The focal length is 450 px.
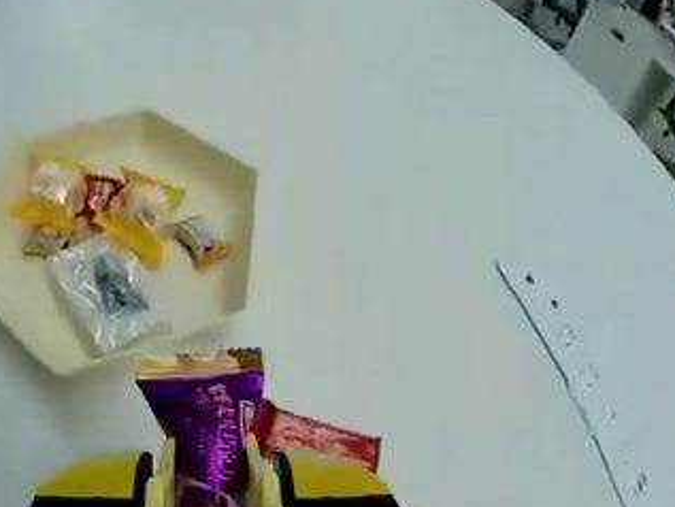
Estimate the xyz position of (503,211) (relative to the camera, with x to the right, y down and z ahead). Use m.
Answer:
(0.170, -0.040, 0.432)

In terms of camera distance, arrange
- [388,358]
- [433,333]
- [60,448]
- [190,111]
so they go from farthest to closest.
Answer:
[190,111], [433,333], [388,358], [60,448]

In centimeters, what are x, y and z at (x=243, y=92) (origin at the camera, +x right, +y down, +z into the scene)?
(-8.7, -16.1, 42.1)

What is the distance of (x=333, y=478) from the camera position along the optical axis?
93 mm

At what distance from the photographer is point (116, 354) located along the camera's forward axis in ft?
0.752

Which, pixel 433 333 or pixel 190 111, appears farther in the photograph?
pixel 190 111

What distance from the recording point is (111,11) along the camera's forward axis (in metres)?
0.463

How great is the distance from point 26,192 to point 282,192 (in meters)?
0.200

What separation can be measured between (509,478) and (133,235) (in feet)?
1.040

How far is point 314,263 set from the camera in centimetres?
33.0

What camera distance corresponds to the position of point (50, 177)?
0.885 ft

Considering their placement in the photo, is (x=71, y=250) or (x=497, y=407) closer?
(x=71, y=250)

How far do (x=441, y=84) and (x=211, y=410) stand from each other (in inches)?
20.63

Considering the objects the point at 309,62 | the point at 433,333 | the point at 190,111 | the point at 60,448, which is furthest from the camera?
the point at 309,62

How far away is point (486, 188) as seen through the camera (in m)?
0.445

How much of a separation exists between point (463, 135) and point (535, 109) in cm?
20.0

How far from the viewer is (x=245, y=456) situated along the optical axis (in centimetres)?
11.6

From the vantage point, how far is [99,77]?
383 millimetres

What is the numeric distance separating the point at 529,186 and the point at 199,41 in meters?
0.406

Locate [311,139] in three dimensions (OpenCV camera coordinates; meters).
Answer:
(-0.021, -0.105, 0.407)

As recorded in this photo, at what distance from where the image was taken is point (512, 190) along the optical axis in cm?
45.8

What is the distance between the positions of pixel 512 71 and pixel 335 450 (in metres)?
0.637
